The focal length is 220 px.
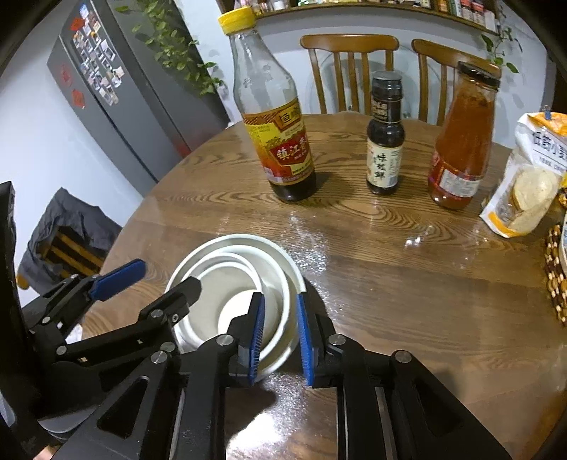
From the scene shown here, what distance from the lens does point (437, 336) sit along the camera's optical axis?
161 millimetres

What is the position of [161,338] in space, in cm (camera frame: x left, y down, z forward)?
(5.9, 4.8, 8.8)

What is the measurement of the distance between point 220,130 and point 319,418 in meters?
1.46

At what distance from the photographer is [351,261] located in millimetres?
230

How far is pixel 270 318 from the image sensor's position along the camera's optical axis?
0.521ft

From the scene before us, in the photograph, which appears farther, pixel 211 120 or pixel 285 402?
pixel 211 120

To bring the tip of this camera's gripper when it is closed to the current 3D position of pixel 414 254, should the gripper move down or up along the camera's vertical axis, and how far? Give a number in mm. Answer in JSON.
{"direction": "up", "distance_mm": 22}

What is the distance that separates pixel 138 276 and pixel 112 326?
21.8 centimetres

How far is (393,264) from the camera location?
0.21 m

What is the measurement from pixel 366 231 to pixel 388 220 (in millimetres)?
33

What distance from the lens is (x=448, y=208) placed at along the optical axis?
0.745 ft

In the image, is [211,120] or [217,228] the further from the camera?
[211,120]

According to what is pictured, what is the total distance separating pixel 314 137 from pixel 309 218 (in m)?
0.19

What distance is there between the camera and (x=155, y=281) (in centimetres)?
28.5

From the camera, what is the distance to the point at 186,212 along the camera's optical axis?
0.34 meters

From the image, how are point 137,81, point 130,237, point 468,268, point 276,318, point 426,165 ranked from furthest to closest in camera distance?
point 137,81 → point 130,237 → point 426,165 → point 468,268 → point 276,318

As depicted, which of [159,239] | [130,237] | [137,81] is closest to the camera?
[159,239]

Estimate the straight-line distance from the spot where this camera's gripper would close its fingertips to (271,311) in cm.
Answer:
3.7

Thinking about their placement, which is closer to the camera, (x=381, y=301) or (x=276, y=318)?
(x=276, y=318)

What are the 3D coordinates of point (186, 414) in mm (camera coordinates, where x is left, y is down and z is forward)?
(26, 47, 41)

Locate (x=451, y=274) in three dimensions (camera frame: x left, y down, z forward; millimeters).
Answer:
(-189, 36, 187)

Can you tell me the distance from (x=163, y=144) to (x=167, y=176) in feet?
2.41

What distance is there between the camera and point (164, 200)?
38.7 centimetres

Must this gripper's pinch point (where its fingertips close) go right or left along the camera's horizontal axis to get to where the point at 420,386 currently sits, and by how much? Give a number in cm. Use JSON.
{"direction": "right", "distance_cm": 4.7}

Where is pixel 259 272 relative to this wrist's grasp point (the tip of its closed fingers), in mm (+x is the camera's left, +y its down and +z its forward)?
(20, -10, 57)

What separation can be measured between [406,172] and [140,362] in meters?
0.36

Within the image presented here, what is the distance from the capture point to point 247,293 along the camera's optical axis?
0.715 feet
